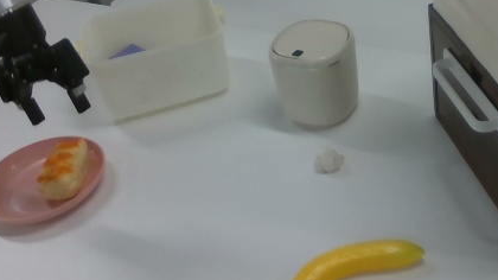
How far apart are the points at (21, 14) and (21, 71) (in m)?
0.09
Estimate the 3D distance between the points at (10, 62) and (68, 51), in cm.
9.6
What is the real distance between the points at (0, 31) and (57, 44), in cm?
7.4
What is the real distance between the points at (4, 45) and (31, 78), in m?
0.07
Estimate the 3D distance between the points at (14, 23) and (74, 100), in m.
0.13
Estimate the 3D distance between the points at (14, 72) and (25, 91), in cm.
5.3
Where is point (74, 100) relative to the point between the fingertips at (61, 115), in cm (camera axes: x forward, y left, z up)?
-3.6, -3.2, 2.3
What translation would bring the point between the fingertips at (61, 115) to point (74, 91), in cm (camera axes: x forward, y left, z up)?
-3.8, -3.2, 3.5
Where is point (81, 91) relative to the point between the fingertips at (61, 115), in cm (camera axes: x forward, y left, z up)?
-3.3, -4.0, 3.5
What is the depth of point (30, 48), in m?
0.99
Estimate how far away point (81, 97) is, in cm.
100.8
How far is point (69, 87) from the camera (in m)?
1.00
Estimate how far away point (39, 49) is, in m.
0.99
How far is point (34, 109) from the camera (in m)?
1.06
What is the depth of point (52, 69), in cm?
101.2
